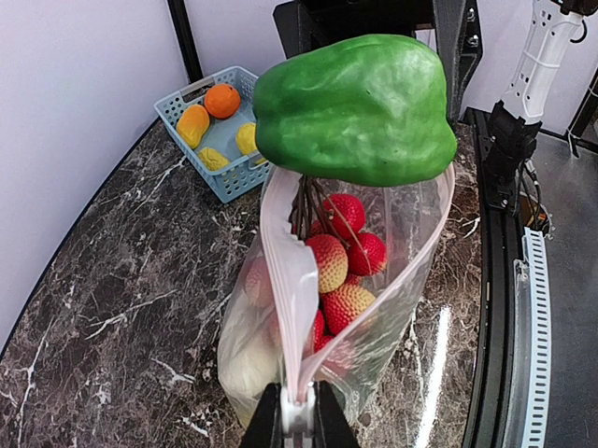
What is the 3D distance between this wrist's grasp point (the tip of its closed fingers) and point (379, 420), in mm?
300

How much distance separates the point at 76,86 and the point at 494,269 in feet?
2.591

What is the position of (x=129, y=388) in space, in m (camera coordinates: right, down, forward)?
(-0.216, 0.218, 0.352)

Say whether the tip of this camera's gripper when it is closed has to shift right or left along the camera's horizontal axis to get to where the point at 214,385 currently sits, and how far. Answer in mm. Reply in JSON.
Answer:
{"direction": "left", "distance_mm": 97}

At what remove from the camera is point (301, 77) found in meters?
0.114

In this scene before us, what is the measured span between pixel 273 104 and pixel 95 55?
1.983 feet

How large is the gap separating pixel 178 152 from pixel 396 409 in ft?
1.921

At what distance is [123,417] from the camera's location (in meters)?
0.328

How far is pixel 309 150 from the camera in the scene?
120mm

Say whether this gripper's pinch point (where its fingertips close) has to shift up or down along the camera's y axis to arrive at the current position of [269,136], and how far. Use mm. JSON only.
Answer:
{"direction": "up", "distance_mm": 90}

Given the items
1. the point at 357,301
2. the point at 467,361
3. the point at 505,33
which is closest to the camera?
the point at 357,301

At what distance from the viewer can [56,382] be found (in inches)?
13.85

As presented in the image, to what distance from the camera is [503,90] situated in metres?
0.579

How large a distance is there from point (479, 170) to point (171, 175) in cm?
58.6

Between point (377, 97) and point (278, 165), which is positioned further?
point (278, 165)

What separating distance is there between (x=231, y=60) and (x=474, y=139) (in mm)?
623

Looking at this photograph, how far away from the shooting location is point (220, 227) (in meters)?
0.496

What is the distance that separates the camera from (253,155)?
0.465 meters

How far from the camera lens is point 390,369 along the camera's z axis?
35.1 cm

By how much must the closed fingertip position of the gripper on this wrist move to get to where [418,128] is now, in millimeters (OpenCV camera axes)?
(47, -92, 21)

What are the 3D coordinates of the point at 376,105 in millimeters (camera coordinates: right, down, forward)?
(31, -44, 111)

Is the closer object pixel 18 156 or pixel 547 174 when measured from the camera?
pixel 18 156

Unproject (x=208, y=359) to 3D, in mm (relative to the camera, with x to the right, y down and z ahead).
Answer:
(-105, 171, 375)

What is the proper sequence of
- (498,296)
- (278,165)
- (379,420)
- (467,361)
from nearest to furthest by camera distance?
(278,165) → (379,420) → (467,361) → (498,296)

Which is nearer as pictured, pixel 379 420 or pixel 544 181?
pixel 379 420

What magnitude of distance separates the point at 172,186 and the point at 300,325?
525 mm

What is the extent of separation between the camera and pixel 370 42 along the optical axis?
107 mm
